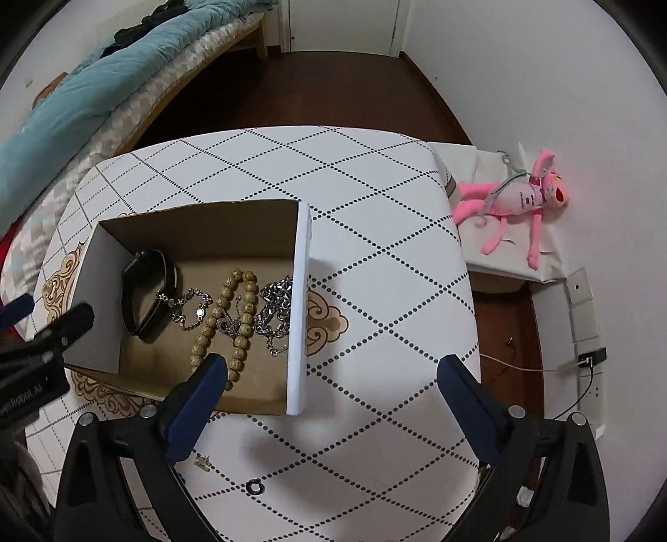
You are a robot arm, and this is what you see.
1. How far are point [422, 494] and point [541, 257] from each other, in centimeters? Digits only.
64.3
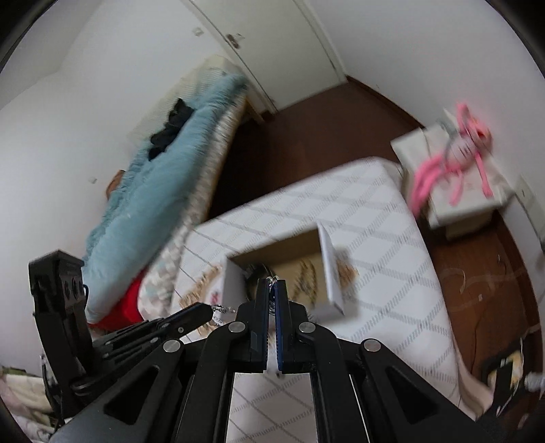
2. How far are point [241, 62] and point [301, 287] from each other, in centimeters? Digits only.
215.1
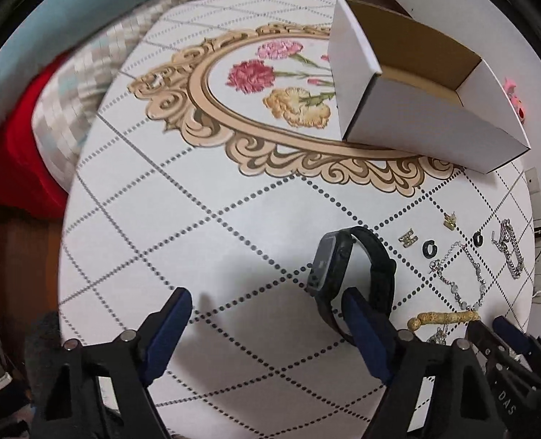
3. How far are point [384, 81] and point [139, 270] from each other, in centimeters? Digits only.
19.4
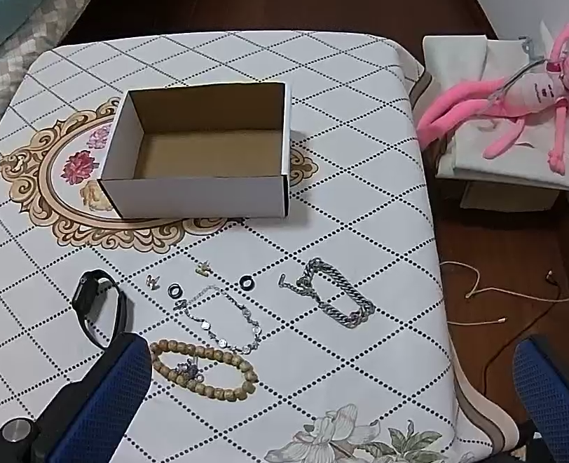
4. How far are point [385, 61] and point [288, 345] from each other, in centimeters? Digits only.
38.8
